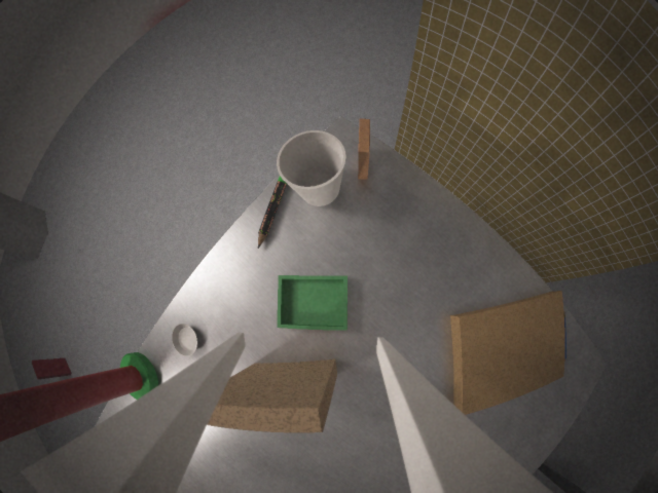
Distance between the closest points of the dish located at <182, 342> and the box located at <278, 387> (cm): 9.1
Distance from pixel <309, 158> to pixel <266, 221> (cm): 10.5
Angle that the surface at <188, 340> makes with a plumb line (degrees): 90
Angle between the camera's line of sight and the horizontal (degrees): 77
